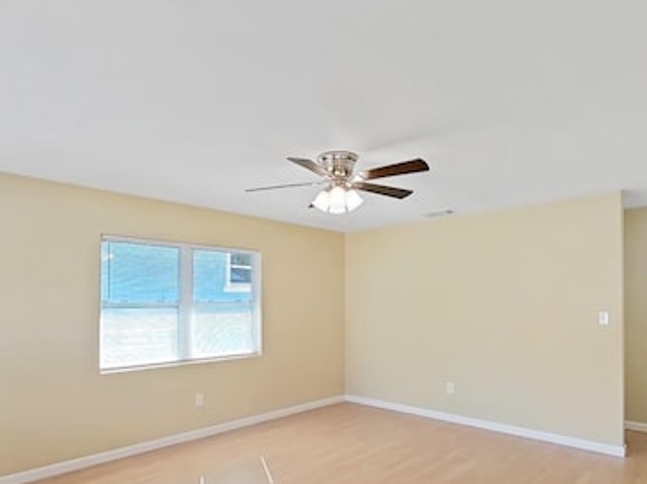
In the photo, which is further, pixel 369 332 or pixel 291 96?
pixel 369 332

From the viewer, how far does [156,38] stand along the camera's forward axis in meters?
1.85

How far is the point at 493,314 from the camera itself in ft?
16.1

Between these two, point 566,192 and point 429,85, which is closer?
point 429,85

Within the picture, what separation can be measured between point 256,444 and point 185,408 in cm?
78

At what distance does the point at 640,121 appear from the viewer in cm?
272

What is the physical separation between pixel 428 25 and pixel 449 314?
155 inches

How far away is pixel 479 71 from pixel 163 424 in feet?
12.4

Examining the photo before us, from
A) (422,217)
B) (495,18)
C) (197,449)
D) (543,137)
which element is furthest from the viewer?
(422,217)

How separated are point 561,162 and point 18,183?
395 centimetres

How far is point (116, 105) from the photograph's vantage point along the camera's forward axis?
239 cm

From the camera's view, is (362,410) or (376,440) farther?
(362,410)

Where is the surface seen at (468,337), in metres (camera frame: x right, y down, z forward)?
(1.58, 1.09, 5.05)

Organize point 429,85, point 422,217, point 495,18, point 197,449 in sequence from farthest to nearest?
point 422,217, point 197,449, point 429,85, point 495,18

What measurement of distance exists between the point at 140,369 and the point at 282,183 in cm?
210

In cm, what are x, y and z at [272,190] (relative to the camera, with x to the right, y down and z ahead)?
(-47, -42, 409)

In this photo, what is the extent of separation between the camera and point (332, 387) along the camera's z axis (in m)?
5.88

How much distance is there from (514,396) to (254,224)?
3287 millimetres

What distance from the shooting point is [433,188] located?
13.5 feet

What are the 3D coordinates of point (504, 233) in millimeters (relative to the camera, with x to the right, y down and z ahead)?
(1853, -48, 4934)

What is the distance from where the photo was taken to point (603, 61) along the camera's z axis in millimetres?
2075

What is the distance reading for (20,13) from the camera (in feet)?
5.51

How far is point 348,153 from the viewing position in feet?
10.1
